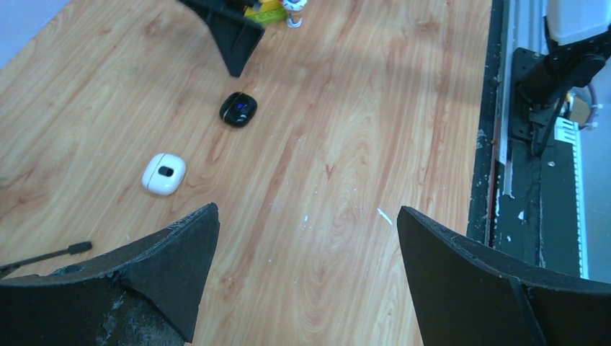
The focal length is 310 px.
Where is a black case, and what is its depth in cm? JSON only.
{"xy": [238, 109], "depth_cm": 44.2}
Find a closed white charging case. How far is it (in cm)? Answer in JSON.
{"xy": [164, 174], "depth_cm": 38.9}
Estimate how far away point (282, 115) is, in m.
0.467
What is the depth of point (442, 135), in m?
0.480
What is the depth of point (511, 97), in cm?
51.9
